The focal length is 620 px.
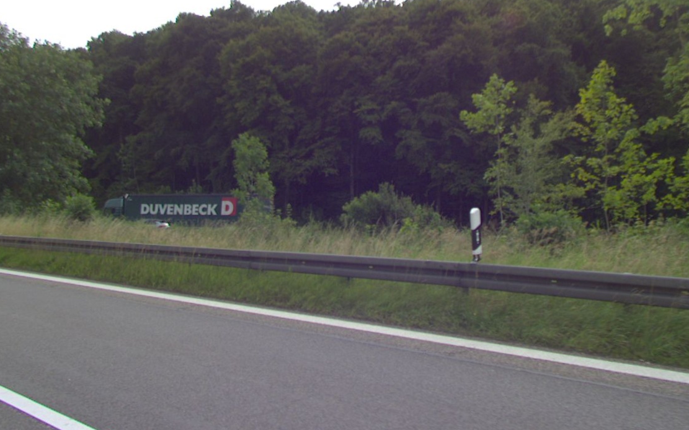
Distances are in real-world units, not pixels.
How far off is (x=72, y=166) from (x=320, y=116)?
141 ft

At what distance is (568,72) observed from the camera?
2670 inches

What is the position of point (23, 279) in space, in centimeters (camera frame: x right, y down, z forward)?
(-672, 132, 1302)

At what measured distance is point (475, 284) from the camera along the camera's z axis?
24.8 feet

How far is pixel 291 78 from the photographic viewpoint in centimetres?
7841

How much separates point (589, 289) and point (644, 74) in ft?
262

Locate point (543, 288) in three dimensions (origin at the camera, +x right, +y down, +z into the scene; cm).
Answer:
(224, 80, 696)

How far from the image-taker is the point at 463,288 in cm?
796

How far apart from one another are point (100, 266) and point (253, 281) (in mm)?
4132

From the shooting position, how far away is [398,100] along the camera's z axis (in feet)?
242

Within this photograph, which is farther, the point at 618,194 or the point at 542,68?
the point at 542,68

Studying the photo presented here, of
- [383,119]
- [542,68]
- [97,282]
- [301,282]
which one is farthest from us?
[383,119]

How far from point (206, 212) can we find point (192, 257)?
1574 inches

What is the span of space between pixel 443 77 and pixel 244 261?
2492 inches

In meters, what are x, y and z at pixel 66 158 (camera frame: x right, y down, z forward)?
(-16.33, -3.20, 36.32)

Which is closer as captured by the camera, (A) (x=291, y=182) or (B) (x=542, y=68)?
(B) (x=542, y=68)

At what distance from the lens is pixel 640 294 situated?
247 inches

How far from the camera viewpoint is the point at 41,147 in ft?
120

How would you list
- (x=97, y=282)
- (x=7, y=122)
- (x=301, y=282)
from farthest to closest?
(x=7, y=122) → (x=97, y=282) → (x=301, y=282)

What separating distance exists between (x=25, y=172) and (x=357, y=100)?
47.2m

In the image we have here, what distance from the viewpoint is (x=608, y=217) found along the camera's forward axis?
19.8 meters

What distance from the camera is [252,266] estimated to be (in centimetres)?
1025

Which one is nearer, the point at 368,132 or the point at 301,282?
the point at 301,282
